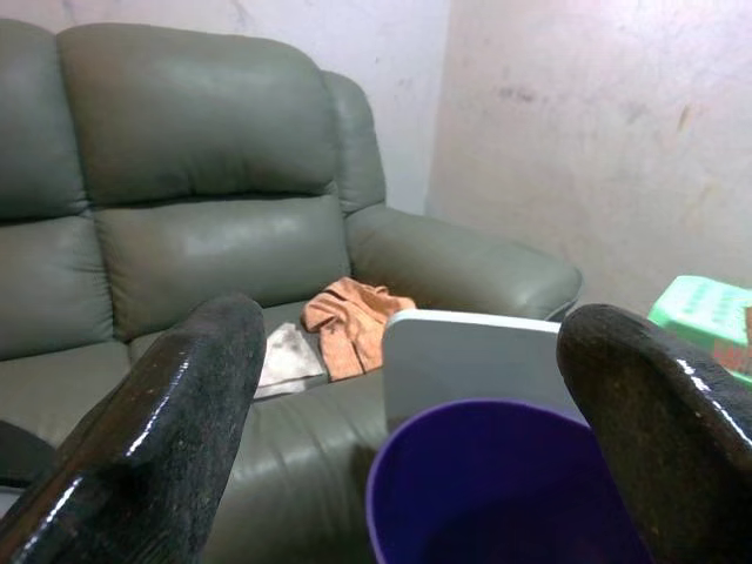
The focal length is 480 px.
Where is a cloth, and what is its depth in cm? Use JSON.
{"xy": [350, 311], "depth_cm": 94.2}
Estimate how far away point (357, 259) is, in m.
1.13
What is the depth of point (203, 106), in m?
0.93
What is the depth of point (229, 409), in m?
0.08
